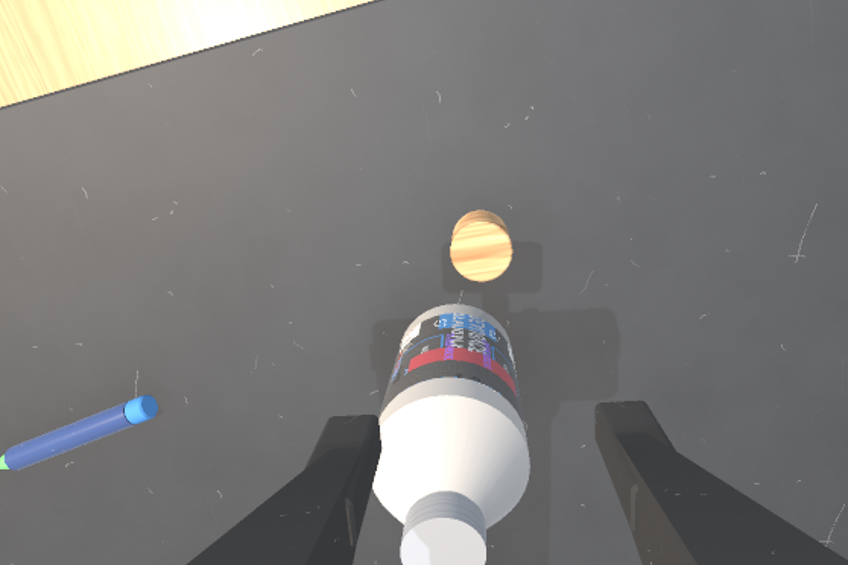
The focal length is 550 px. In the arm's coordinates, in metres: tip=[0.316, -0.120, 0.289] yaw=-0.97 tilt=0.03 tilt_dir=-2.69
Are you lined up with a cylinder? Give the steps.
Cylinder: pixel (480, 246)
Where the gripper would land: (476, 198)
Offset right in the picture ≈ 0.001 m
Offset up in the picture ≈ -0.020 m
Picture right, in the arm's axes = (cos(yaw), sin(yaw)) = (cos(-0.97), sin(-0.97)) = (0.565, -0.825)
Picture up, in the arm's axes = (-sin(yaw), cos(yaw)) = (0.825, 0.565)
Move = offset right × picture right + offset up × picture up = 0.001 × (0.565, -0.825) + (-0.020) × (0.825, 0.565) = (-0.016, -0.012) m
Goal = tip + move = (0.316, -0.120) + (-0.016, -0.012) = (0.300, -0.132) m
Distance to move = √((-0.016)² + (-0.012)²) = 0.02000 m
Lined up (within 0.02 m)? 0.02000 ≥ 0.02, so no
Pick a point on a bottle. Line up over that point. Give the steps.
Bottle: pixel (452, 442)
Where the gripper would land: (476, 198)
Offset right in the picture ≈ -0.014 m
Offset up in the picture ≈ -0.074 m
Picture right, in the arm's axes = (cos(yaw), sin(yaw)) = (cos(-0.97), sin(-0.97)) = (0.565, -0.825)
Picture up, in the arm's axes = (-sin(yaw), cos(yaw)) = (0.825, 0.565)
Move = offset right × picture right + offset up × picture up = -0.014 × (0.565, -0.825) + (-0.074) × (0.825, 0.565) = (-0.069, -0.030) m
Goal = tip + move = (0.316, -0.120) + (-0.069, -0.030) = (0.247, -0.150) m
Distance to move = √((-0.069)² + (-0.030)²) = 0.075 m
Lined up to begin with (within 0.02 m)? 0.075 ≥ 0.02, so no
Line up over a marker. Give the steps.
Marker: pixel (78, 433)
Where the gripper would land: (476, 198)
Offset right in the picture ≈ -0.251 m
Offset up in the picture ≈ -0.129 m
Picture right, in the arm's axes = (cos(yaw), sin(yaw)) = (cos(-0.97), sin(-0.97)) = (0.565, -0.825)
Picture up, in the arm's axes = (-sin(yaw), cos(yaw)) = (0.825, 0.565)
Move = offset right × picture right + offset up × picture up = -0.251 × (0.565, -0.825) + (-0.129) × (0.825, 0.565) = (-0.248, 0.134) m
Goal = tip + move = (0.316, -0.120) + (-0.248, 0.134) = (0.068, 0.014) m
Distance to move = √((-0.248)² + 0.134²) = 0.282 m
Lined up to begin with (within 0.02 m)? 0.282 ≥ 0.02, so no
